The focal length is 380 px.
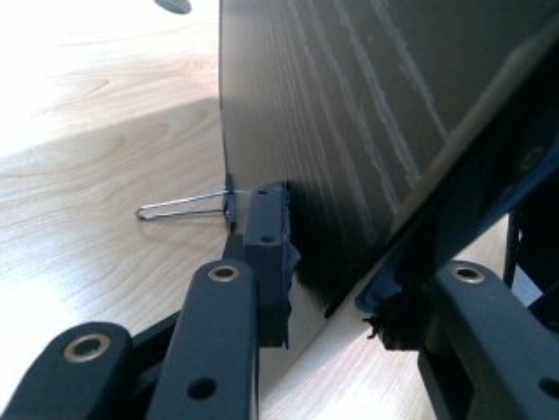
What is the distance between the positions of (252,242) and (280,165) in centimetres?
6.5

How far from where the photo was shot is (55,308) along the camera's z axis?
0.229 m

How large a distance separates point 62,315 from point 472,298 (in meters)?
0.235

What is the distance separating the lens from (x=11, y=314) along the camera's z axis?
0.217 metres

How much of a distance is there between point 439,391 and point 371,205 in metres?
0.037

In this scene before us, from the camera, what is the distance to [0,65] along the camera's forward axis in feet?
0.987

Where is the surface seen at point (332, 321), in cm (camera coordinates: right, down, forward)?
(1.2, 2.5, 8.5)

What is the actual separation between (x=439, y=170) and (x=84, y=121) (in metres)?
0.322

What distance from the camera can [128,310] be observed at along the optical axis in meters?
0.247

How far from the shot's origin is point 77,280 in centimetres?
24.2

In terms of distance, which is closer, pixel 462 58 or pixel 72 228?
pixel 462 58

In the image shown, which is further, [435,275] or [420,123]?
[435,275]

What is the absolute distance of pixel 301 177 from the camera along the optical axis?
10.5 centimetres

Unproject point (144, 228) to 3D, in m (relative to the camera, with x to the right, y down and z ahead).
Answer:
(-0.101, 0.014, 0.283)

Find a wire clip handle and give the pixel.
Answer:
[182,207]

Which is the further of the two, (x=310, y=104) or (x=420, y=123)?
(x=310, y=104)

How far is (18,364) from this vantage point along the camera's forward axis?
206 millimetres

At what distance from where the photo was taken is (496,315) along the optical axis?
0.211ft
